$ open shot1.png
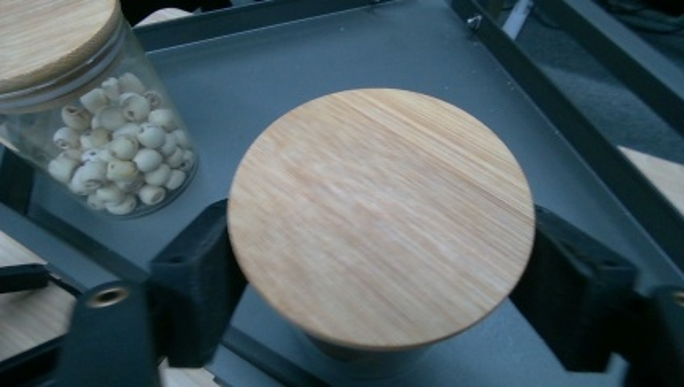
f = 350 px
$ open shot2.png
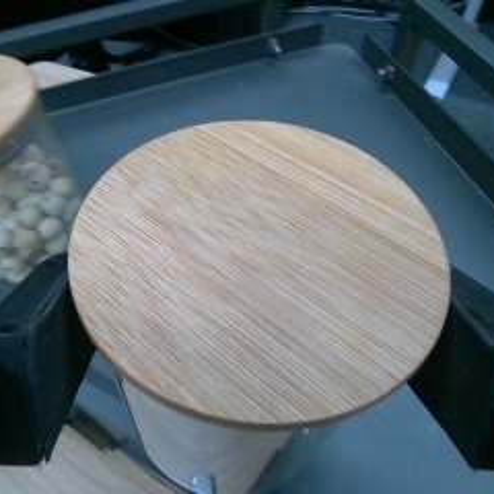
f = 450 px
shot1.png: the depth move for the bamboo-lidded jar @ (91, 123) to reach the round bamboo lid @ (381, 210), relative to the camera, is closer
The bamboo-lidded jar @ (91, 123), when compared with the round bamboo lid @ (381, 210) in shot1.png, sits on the left.
